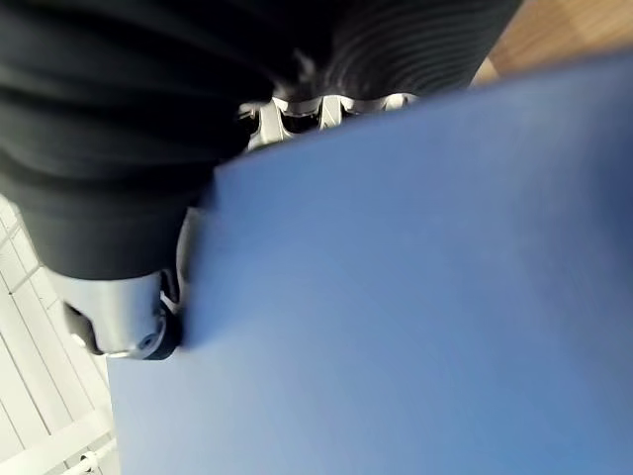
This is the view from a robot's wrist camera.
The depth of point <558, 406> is 77 millimeters.
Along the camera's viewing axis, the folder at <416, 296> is 94 millimeters out.
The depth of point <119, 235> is 69 millimeters.
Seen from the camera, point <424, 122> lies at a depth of 72 millimeters.
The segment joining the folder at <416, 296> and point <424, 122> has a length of 51 millimeters.
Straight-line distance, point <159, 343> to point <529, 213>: 118 millimeters.
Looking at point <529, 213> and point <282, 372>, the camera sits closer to point <529, 213>.
